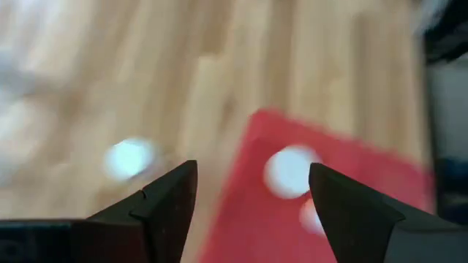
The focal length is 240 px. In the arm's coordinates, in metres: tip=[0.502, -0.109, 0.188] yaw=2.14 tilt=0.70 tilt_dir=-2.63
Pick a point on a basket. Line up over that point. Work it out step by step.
Basket: at (365, 169)
Where the gripper would land: (237, 202)
Gap right in the image ≈ 0.146 m
Gap up in the image ≈ 0.034 m
Image right, in the arm's axes = (cos(yaw), sin(yaw)) = (cos(2.14), sin(2.14)) = (-0.539, 0.842)
Image up, in the arm's axes = (-sin(yaw), cos(yaw)) = (-0.842, -0.539)
Move = gap right × image right + gap up × image up = 0.146 × (-0.539, 0.842) + 0.034 × (-0.842, -0.539) = (-0.107, 0.105) m
Goal = tip + move = (0.502, -0.109) + (-0.107, 0.105) = (0.395, -0.004) m
Length of the move = √((-0.107)² + 0.105²) = 0.150 m
Lined up to begin with (within 0.02 m)? 0.150 ≥ 0.02, so no
